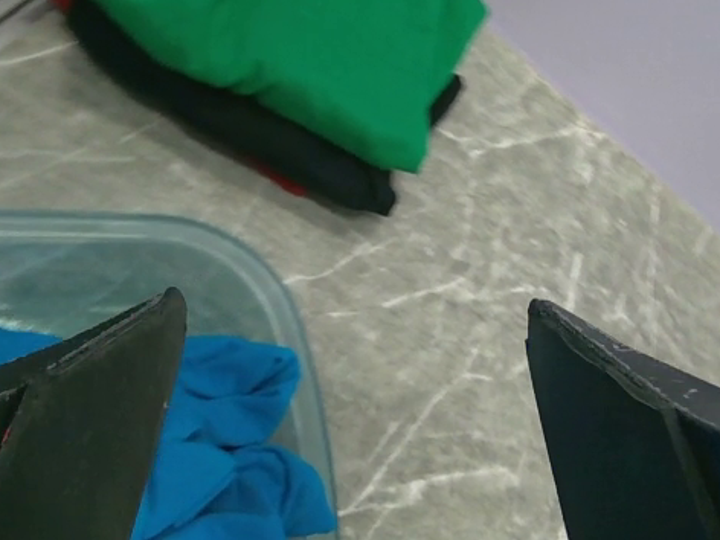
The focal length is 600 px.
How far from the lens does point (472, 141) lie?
1.788 ft

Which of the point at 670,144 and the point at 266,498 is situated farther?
the point at 670,144

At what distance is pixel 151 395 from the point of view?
132 mm

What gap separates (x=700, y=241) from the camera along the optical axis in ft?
2.165

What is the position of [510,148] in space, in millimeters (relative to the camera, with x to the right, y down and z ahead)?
(144, -116, 564)

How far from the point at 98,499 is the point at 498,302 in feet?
1.390

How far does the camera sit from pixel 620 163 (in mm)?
636

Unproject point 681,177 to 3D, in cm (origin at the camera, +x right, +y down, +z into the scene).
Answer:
(36.1, -10.4, 65.2)

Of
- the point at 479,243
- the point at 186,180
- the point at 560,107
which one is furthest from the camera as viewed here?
the point at 560,107

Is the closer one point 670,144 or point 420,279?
point 420,279

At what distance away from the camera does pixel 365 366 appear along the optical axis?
1.407 ft

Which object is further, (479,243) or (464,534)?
(479,243)

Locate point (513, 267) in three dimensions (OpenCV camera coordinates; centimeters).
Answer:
(13.4, -0.2, 52.0)

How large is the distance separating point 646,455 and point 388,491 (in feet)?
1.143

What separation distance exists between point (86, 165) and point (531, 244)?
1.209 ft

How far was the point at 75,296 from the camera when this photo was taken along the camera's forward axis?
1.167 feet

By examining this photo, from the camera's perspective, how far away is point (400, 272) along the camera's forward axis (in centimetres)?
46.6

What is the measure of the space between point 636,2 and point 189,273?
468 mm

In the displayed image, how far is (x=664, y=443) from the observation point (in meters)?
0.078

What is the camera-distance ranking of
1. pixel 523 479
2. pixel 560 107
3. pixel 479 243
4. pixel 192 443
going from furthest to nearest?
pixel 560 107
pixel 479 243
pixel 523 479
pixel 192 443

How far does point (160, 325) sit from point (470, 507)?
35.8 cm

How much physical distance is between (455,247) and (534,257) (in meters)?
0.087

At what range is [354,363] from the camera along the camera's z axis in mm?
426
